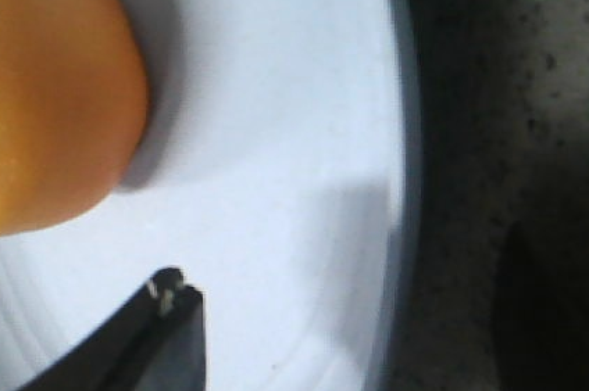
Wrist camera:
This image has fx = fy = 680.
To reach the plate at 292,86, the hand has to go left.
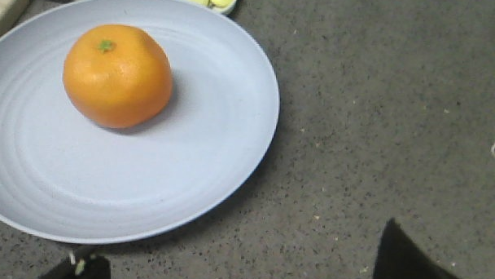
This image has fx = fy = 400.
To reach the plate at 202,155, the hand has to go left.
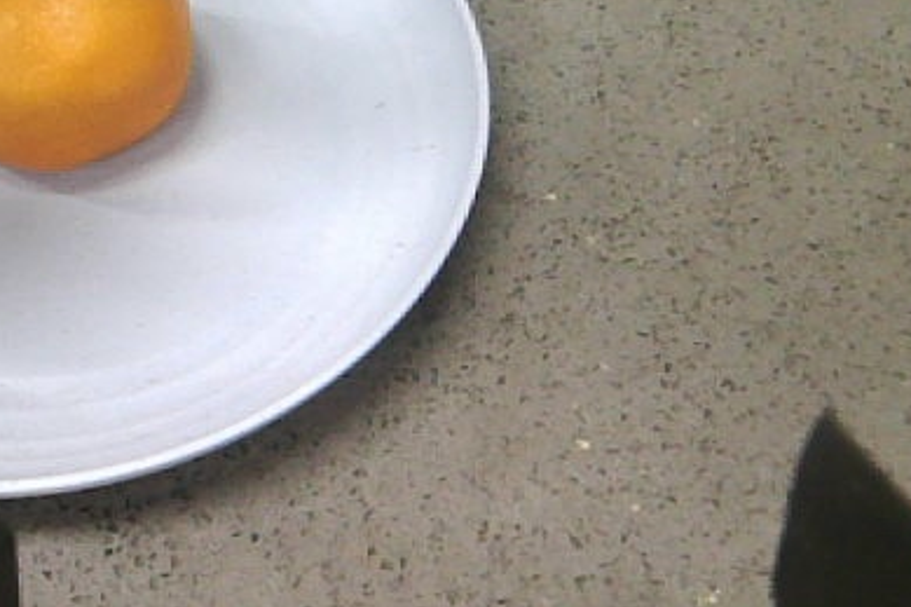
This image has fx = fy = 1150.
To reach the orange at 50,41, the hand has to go left.
